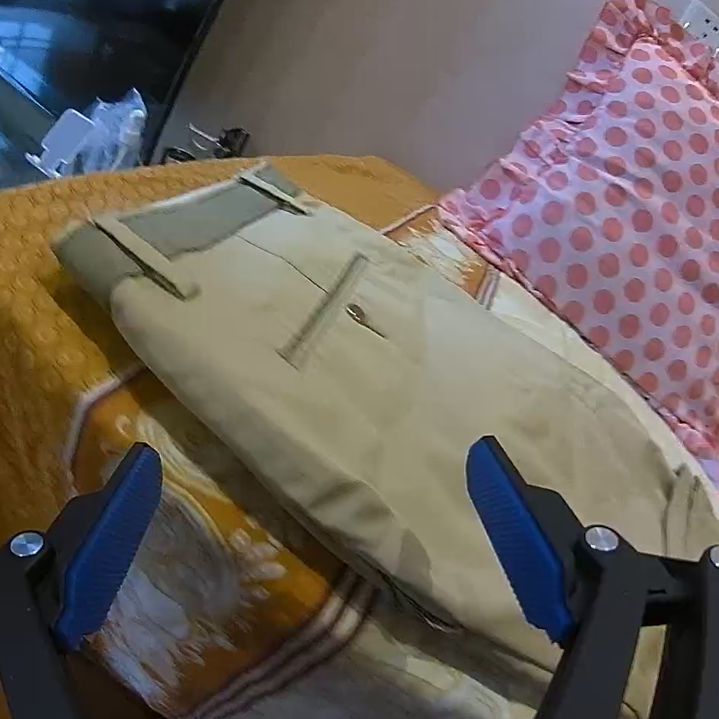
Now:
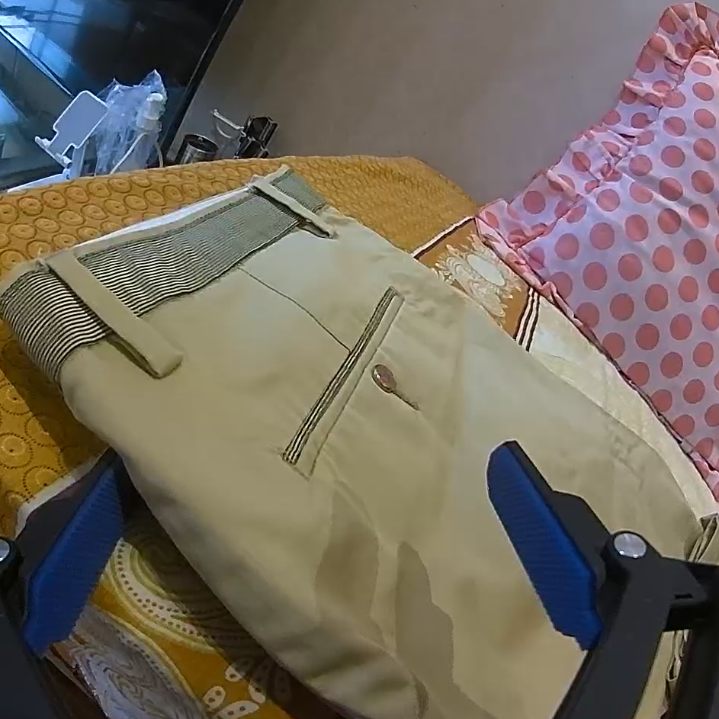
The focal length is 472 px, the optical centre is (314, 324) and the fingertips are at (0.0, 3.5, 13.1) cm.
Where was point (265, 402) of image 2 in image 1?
[263, 320]
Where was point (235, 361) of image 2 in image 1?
[239, 293]
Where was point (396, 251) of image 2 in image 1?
[362, 226]
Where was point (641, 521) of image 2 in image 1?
[603, 448]
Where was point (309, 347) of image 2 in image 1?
[295, 288]
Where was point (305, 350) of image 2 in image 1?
[291, 290]
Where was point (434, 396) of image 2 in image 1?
[400, 329]
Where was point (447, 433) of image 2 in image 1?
[412, 355]
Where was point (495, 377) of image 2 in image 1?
[454, 321]
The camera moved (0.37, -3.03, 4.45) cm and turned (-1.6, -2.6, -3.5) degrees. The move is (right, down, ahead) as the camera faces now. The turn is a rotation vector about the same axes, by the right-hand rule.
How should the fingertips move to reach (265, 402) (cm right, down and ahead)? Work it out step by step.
Same point in image 1: (263, 320)
Lens distortion: small
Corrected for the turn = (263, 320) rotated by (1.6, 2.6, 3.5) degrees = (285, 304)
Disparity in y = 304 - 402 = -98 px
Pixels from centre = 304 - 324 = -20 px
Depth = (focal length * move down - pixels from centre * move ahead) / disparity = (472 * (-3.03) - (-20) * 4.45) / (-98) = (-1430.16 - (-89)) / (-98) = -1341.16 / (-98) = 13.7 cm
Right of the camera = (x - centre x) * depth / focal length = (265 - 314) * 13.7 / 472 = -1.4 cm
Down from the camera = (y - centre y) * depth / focal length = (402 - 324) * 13.7 / 472 = 2.3 cm
From the fingertips = (right, down, depth) - fingertips = (-1.4, 2.3, 13.7) - (0.0, 3.5, 13.1) = (-1.4, -1.2, 0.6) cm
Would the fingertips close on that exact spot? maybe
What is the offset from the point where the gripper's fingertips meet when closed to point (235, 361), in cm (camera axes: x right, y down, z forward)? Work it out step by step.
Same point in image 1: (239, 293)
Lens distortion: small
Corrected for the turn = (239, 293) rotated by (1.6, 2.6, 3.5) degrees = (263, 276)
Disparity in y = 276 - 361 = -85 px
Pixels from centre = 276 - 324 = -48 px
Depth = (focal length * move down - pixels from centre * move ahead) / disparity = (472 * (-3.03) - (-48) * 4.45) / (-85) = (-1430.16 - (-213.6)) / (-85) = -1216.56 / (-85) = 14.3 cm
Right of the camera = (x - centre x) * depth / focal length = (235 - 314) * 14.3 / 472 = -2.4 cm
Down from the camera = (y - centre y) * depth / focal length = (361 - 324) * 14.3 / 472 = 1.1 cm
From the fingertips = (right, down, depth) - fingertips = (-2.4, 1.1, 14.3) - (0.0, 3.5, 13.1) = (-2.4, -2.4, 1.2) cm
Would the fingertips close on that exact spot? no
